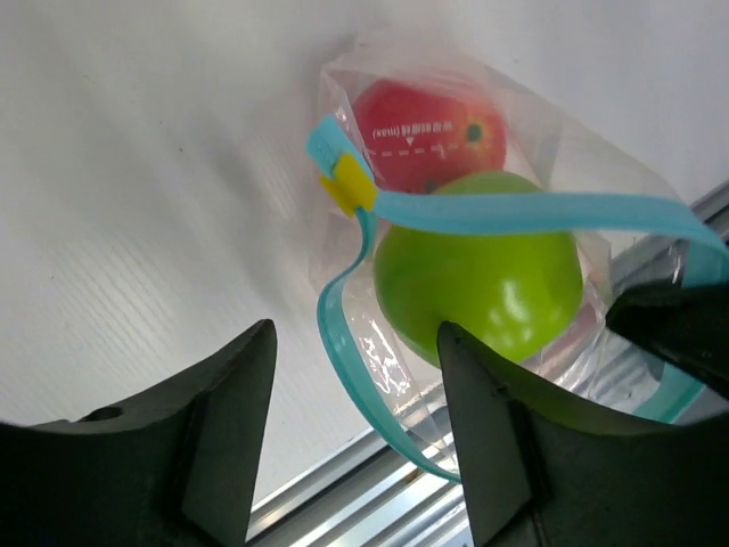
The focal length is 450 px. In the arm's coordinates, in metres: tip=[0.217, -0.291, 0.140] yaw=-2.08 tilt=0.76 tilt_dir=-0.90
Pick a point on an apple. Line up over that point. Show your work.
Apple: pixel (509, 290)
Where the gripper would land: (289, 272)
Offset right in the image ≈ 0.043 m
Offset up in the image ≈ 0.017 m, after correcting for the viewing angle (in raw pixels, the point is below the landing spot)
Image right, in the arm's axes = (cos(yaw), sin(yaw)) = (cos(-2.08), sin(-2.08)) = (-0.487, -0.873)
Image up, in the arm's axes = (-sin(yaw), cos(yaw)) = (0.873, -0.487)
Move = offset right × image right + offset up × image up = 0.043 × (-0.487, -0.873) + 0.017 × (0.873, -0.487) = (-0.006, -0.046) m
Goal = tip + move = (0.217, -0.291) + (-0.006, -0.046) = (0.211, -0.337) m
Distance to move = √((-0.006)² + (-0.046)²) = 0.046 m
Already lined up (within 0.02 m)? 0.046 ≥ 0.02, so no
